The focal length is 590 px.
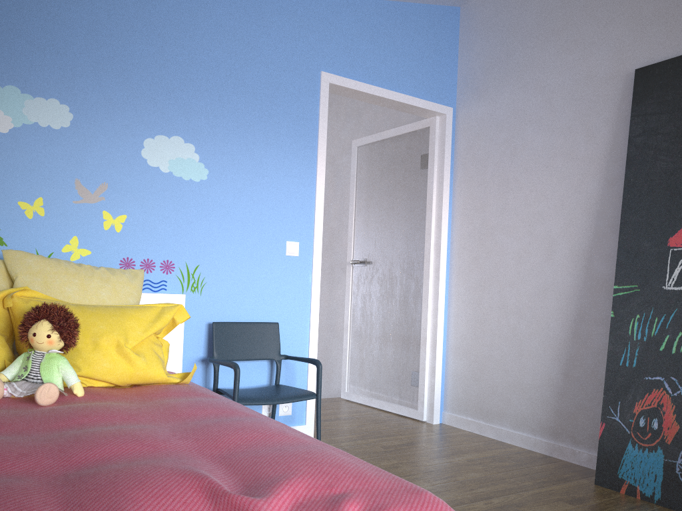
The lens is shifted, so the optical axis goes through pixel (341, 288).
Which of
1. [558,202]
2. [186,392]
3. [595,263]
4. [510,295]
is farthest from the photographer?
[510,295]

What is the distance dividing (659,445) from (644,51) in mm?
1880

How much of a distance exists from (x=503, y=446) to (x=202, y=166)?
230 centimetres

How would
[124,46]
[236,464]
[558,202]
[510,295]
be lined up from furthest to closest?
[510,295], [558,202], [124,46], [236,464]

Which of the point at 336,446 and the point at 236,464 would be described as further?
the point at 336,446

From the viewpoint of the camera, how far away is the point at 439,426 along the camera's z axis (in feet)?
12.7

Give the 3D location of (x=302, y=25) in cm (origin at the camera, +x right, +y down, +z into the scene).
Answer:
(-22, -149, 335)

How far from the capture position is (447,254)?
3.98 meters

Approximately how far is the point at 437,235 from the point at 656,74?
1.59 m

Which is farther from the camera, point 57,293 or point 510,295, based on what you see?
point 510,295

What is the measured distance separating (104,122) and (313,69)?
4.03 feet

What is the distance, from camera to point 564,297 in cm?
322

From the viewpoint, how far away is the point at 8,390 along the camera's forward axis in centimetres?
185

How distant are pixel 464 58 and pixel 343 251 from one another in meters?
1.86

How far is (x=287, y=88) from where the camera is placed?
330cm

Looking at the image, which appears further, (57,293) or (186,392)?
(57,293)

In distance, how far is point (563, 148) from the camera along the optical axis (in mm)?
3266

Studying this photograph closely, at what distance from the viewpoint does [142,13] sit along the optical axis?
2.87m

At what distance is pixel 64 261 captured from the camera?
97.6 inches

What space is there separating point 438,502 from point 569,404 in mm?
2189

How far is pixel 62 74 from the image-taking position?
268 centimetres

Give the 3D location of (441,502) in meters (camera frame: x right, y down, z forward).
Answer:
(0.21, 0.45, 1.25)

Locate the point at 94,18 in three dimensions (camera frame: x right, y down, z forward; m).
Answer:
(-1.15, -1.26, 2.75)
